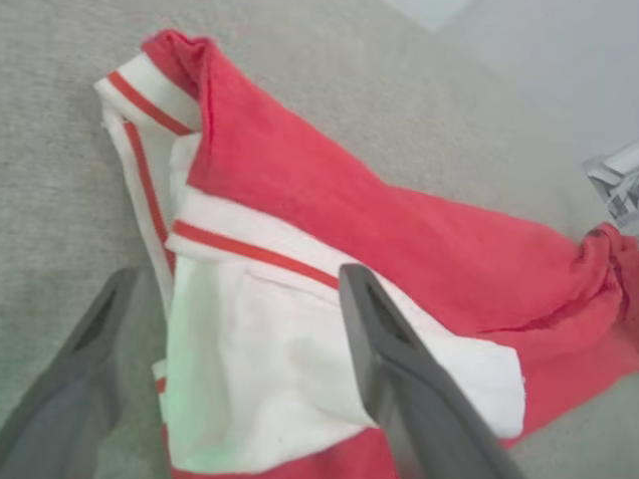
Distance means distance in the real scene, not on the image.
how far apart the spot at pixel [432, 387] and the spot at pixel [281, 5]
Use a full sentence.
Answer: The segment joining the spot at pixel [432, 387] and the spot at pixel [281, 5] has a length of 24.1 centimetres.
how far apart the spot at pixel [104, 91] and the spot at pixel [151, 161]
Use a full sentence.
Answer: The segment joining the spot at pixel [104, 91] and the spot at pixel [151, 161] has a length of 2.6 centimetres.
how far apart the spot at pixel [20, 126] and the spot at pixel [15, 32]
Use a full sentence.
Answer: The segment joining the spot at pixel [20, 126] and the spot at pixel [15, 32] has a length of 3.6 centimetres.
Tell me the distance from the camera to the spot at pixel [281, 5]. Use a full sentence.
Answer: The image puts the spot at pixel [281, 5] at a depth of 26.0 centimetres.
